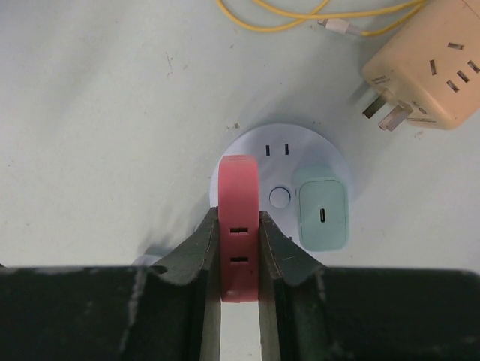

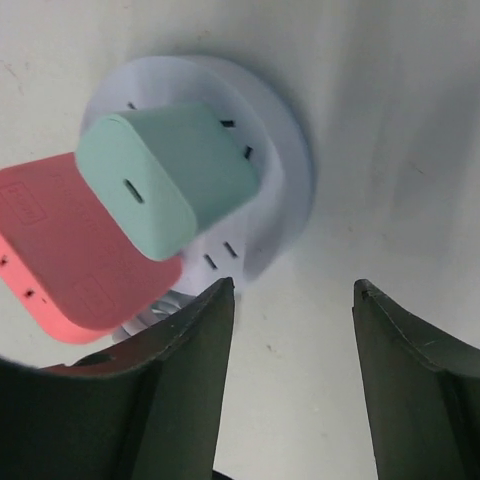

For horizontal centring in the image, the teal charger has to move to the right.
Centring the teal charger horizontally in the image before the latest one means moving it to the left.
